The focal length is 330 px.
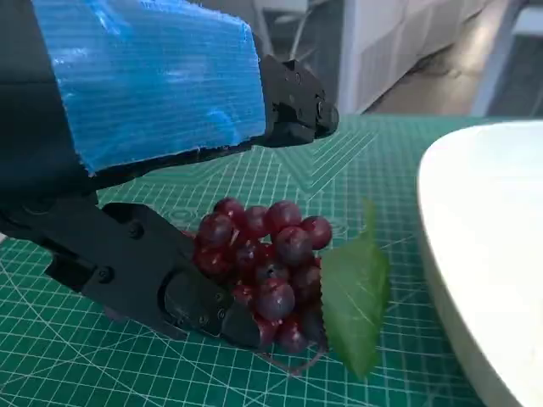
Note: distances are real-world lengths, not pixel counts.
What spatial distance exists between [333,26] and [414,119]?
1.400 meters

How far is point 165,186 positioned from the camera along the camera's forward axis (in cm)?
29.0

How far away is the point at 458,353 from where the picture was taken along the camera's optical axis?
152 millimetres

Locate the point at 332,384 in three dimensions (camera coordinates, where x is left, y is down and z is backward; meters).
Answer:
(-0.030, 0.087, -0.161)

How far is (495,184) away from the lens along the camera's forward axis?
0.238m

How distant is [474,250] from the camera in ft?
0.696

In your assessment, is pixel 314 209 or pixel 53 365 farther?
pixel 314 209

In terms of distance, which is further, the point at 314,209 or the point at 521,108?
the point at 521,108

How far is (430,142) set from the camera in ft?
1.077

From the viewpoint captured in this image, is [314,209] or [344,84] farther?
[344,84]

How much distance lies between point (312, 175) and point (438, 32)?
3.041 meters

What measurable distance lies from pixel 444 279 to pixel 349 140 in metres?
0.207

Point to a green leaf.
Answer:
(356,297)

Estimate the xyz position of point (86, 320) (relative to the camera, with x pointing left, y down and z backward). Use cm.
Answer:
(10.9, 6.8, -19.6)

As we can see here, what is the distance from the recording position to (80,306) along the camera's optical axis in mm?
203

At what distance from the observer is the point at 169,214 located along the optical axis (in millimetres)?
262

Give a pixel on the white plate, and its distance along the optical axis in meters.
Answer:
(484, 238), 0.220 meters

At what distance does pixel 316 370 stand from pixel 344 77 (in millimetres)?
1800

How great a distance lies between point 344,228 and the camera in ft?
0.792
